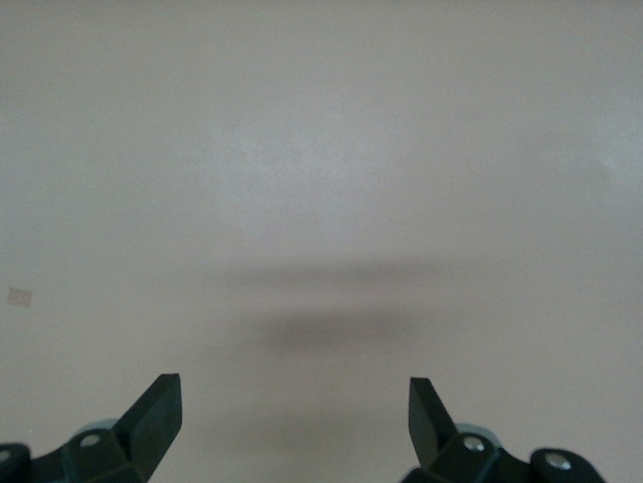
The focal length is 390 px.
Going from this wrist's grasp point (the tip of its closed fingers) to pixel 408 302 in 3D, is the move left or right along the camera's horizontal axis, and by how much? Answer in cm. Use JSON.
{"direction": "right", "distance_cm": 13.2}

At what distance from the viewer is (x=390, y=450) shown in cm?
57.6

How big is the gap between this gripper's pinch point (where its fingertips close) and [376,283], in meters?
0.40

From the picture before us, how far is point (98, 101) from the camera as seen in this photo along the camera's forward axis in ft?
1.69

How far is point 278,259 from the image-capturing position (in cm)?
54.5

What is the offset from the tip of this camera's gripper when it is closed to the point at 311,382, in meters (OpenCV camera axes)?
(-0.007, 0.142, 0.398)

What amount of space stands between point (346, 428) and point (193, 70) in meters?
0.55

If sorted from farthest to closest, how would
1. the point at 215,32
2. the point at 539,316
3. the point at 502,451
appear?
the point at 539,316, the point at 215,32, the point at 502,451

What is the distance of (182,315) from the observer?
54.4cm

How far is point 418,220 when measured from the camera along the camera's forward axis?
0.55 meters

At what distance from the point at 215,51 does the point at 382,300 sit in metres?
0.41

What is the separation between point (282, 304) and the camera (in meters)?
0.55

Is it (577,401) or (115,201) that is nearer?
(115,201)

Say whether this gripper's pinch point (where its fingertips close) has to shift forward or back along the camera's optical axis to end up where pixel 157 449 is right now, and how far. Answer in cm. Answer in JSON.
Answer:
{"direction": "back", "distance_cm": 3.5}

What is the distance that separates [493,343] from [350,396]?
22.5 centimetres

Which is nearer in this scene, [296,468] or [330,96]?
[330,96]

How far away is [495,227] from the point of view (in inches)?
21.85

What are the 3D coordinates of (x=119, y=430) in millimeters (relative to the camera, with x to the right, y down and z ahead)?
(-61, 55, 114)

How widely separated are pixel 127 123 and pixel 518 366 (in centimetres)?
65.5

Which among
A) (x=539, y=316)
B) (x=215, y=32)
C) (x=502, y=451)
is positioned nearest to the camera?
(x=502, y=451)

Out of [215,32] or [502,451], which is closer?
[502,451]

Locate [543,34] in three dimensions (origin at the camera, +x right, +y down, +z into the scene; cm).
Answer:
(30.4, -28.9, 53.5)

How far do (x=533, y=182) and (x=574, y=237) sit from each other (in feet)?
0.34

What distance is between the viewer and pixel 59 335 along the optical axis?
1.766ft

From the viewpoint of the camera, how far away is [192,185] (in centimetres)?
53.1

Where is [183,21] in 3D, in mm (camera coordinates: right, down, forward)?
(-187, -294, 512)

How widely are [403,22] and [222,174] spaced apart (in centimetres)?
32.2
